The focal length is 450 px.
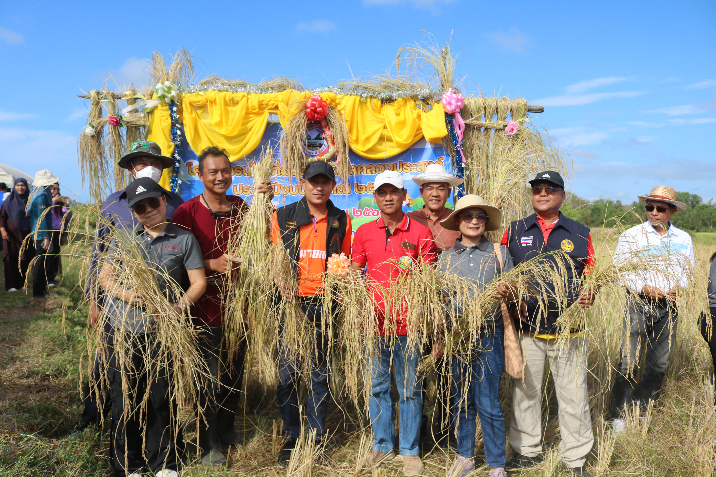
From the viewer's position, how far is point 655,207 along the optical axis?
10.9 feet

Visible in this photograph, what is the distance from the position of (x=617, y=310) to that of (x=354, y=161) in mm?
2879

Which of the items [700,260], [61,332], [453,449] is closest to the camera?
[453,449]

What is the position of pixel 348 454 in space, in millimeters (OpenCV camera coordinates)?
(-62, 1368, 2859)

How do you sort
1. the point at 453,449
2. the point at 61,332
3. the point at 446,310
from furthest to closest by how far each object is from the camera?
the point at 61,332, the point at 453,449, the point at 446,310

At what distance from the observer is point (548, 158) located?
172 inches

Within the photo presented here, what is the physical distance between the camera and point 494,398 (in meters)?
2.52

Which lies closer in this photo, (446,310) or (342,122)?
(446,310)

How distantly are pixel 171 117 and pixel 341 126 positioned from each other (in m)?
1.65

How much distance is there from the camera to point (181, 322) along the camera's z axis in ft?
7.54

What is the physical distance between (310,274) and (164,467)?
130 centimetres

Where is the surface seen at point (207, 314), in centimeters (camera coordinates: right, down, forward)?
(-88, 44, 263)

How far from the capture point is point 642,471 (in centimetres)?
262

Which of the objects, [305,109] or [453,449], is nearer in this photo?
[453,449]

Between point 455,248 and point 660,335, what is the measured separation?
1.88 metres

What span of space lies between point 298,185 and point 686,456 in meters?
3.73

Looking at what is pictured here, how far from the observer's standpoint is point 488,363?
2502mm

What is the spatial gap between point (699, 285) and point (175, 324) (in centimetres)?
281

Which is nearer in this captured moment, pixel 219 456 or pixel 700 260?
pixel 219 456

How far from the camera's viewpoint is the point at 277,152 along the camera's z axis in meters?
4.61

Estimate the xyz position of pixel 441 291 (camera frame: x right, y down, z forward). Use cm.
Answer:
(45, 28, 240)

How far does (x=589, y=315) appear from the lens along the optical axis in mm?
2551

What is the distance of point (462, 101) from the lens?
15.1 ft
